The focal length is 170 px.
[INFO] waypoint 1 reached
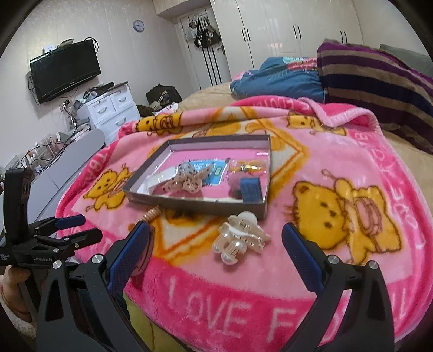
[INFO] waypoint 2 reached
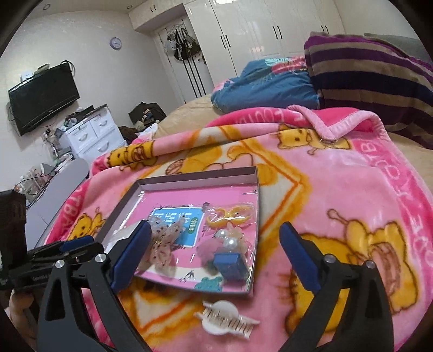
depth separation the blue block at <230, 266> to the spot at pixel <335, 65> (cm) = 14.8
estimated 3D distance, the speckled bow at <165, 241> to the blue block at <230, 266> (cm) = 11.9
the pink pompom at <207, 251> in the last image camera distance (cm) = 20.4
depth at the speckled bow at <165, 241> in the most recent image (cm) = 23.9
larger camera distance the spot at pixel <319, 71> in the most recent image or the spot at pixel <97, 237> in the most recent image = spot at pixel <319, 71> in the most recent image
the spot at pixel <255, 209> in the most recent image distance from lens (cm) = 26.9
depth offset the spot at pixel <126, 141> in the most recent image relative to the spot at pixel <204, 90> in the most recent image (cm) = -141.6
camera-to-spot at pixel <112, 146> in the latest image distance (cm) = 137.6
